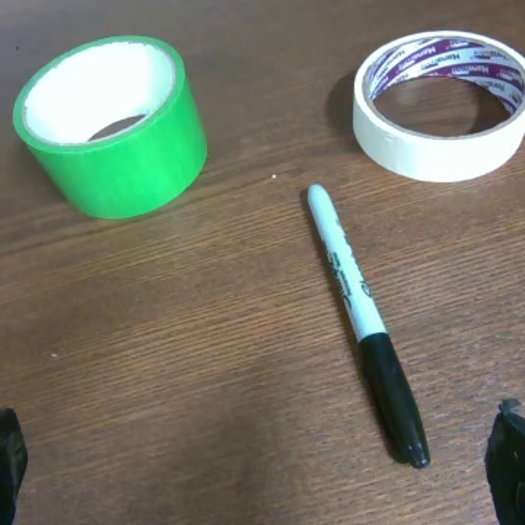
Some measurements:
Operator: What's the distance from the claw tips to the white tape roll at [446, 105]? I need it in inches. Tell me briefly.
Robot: roughly 9.3 in
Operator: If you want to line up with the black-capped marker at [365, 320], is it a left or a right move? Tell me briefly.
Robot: right
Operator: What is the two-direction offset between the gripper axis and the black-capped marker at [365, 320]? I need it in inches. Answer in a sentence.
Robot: Go 1.7 in to the right and 1.2 in down.
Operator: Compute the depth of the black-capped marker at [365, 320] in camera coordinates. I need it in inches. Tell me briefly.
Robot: Somewhere near 7.6 in.
